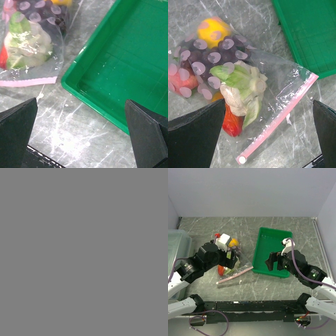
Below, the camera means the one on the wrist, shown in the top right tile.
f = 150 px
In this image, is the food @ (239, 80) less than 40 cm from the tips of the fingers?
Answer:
yes
